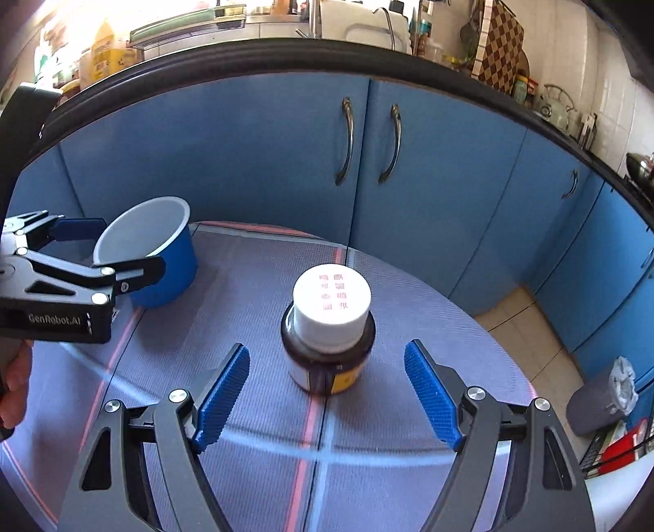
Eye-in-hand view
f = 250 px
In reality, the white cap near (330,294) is one inch wide.
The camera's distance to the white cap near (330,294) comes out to four inches.
